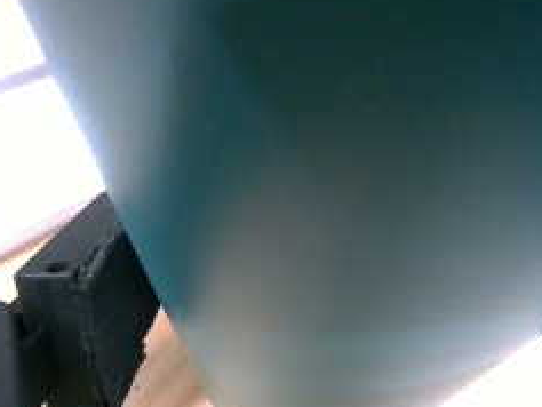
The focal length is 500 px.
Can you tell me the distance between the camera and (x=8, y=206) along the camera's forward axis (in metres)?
0.203

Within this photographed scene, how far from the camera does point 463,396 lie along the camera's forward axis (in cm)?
17.0

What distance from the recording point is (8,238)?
0.195m

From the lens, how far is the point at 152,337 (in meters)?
0.179

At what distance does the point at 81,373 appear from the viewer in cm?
7.9

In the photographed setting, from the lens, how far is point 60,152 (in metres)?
0.224

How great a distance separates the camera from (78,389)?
0.080 metres

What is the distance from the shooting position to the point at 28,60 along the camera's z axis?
0.268m

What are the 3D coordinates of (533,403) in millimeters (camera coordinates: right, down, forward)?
(95, 72, 170)

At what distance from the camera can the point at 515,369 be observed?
0.583 feet
